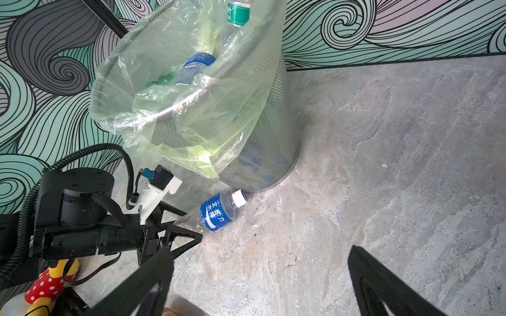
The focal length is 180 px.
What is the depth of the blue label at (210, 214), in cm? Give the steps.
Real size ≈ 4.6 cm
Opposite edges: (201, 219), (223, 209)
Size in pixels = √((223 − 201)² + (219 − 209)²) = 24 px
Distance = focal length × real size / size in pixels = 180 × 4.6 / 24 = 34.5 cm
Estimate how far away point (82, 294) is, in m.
0.451
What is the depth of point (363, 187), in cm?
33.1
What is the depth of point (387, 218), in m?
0.298
